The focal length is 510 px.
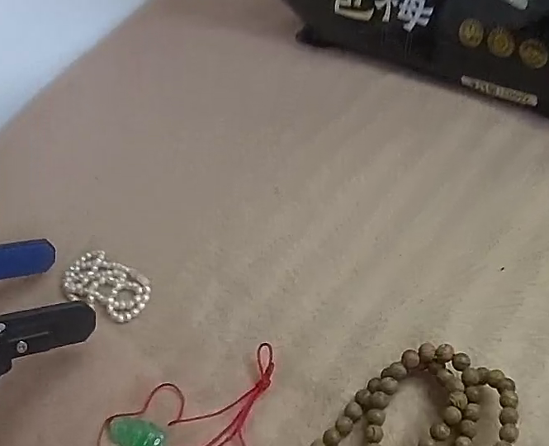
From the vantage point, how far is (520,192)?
22.7 cm

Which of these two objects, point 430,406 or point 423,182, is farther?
point 423,182

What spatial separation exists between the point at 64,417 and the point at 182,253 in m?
0.099

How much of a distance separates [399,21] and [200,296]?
7.81 inches

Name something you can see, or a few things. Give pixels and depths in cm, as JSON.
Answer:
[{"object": "blanket", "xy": [344, 184], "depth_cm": 25.8}]

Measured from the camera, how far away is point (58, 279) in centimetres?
28.1

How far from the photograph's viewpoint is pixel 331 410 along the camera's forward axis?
0.598ft

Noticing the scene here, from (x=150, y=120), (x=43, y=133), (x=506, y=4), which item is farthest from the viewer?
(x=43, y=133)

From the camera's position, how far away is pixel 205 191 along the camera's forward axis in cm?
28.6

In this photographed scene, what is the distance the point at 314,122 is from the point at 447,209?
0.345 feet

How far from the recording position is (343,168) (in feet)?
0.876

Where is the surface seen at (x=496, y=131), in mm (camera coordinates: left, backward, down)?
(-117, -259, -55)

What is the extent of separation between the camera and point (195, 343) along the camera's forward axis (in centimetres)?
22.1

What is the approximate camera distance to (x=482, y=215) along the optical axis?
0.223 meters

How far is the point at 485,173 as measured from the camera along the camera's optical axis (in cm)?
24.1

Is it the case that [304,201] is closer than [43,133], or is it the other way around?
[304,201]

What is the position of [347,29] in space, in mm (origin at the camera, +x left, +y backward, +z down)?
(-40, -326, -132)

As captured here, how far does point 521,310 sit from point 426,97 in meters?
0.155
